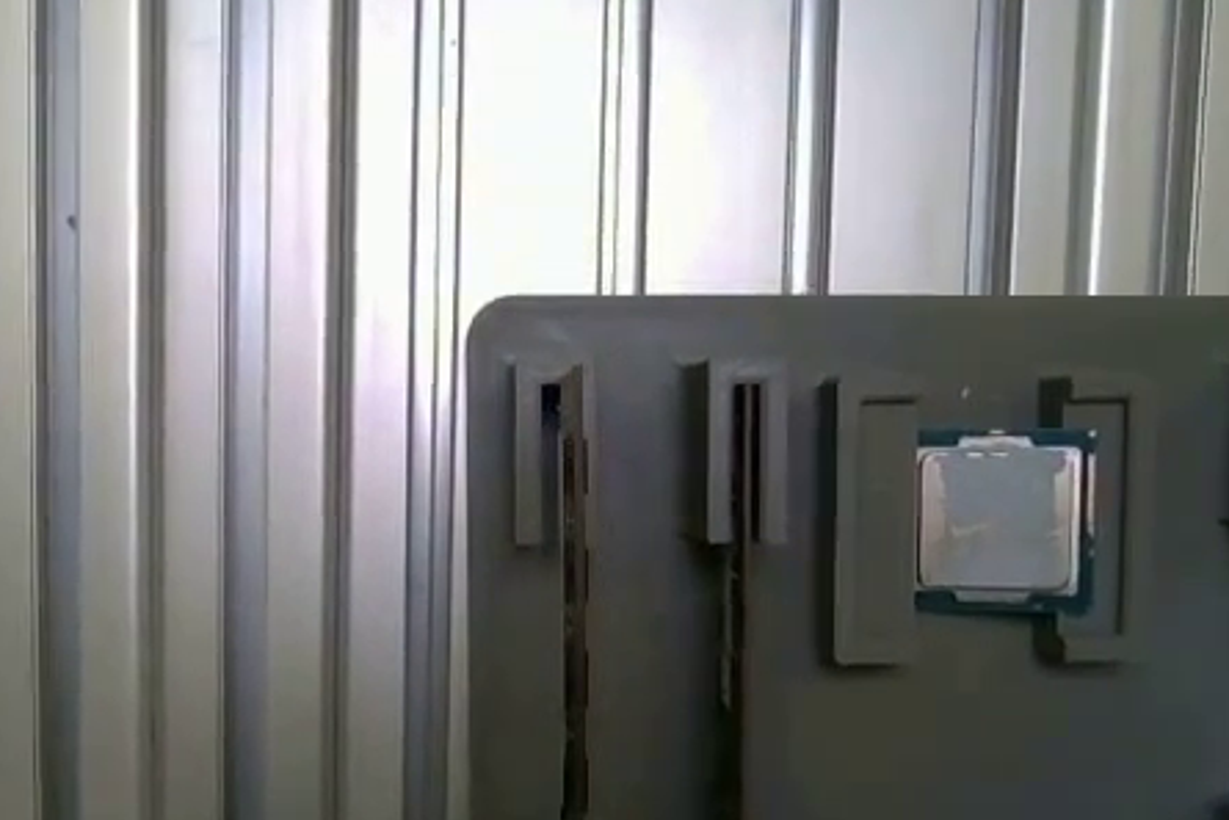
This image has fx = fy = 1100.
Say the depth of the small square chip located at <1006, 545>. About 0.219m.
Depth estimate for the grey plastic holder plate located at <981, 791>, please. Looks like 0.231m.
Planning a pinch grasp on the small square chip located at <1006, 545>: how wide is it? Around 0.034m across.
